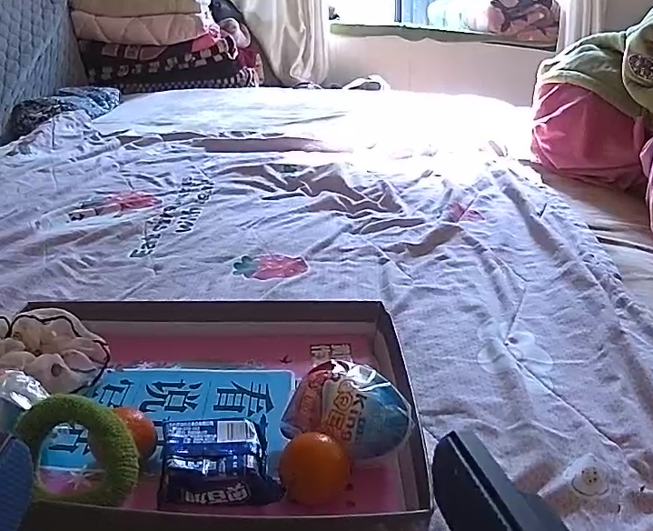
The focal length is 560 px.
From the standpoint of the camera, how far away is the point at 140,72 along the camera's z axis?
1.884 m

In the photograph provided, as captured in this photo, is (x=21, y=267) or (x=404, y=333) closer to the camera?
(x=404, y=333)

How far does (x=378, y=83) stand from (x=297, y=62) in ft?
1.337

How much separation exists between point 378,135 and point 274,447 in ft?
2.694

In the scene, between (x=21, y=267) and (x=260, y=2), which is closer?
(x=21, y=267)

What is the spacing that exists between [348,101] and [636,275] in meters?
1.119

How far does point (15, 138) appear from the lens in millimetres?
1289

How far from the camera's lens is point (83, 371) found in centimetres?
36.6

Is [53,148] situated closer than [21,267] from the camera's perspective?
No

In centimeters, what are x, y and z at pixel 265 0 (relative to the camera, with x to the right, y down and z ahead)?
(-25.8, -129.3, 249.8)

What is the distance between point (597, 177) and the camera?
0.896m

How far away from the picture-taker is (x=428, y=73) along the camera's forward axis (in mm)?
2875

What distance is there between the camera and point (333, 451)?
272 mm

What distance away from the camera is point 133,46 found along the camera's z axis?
72.40 inches

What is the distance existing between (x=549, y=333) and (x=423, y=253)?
7.21 inches

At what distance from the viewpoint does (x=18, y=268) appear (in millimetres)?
530

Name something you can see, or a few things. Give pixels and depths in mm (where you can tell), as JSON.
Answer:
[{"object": "green ring", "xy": [81, 449]}, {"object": "bed", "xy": [333, 240], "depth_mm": 639}, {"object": "shallow box", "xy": [410, 376]}, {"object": "blue packet", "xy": [215, 463], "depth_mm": 272}]

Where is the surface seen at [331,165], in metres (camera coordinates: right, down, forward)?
(0.009, -0.149, 0.824)
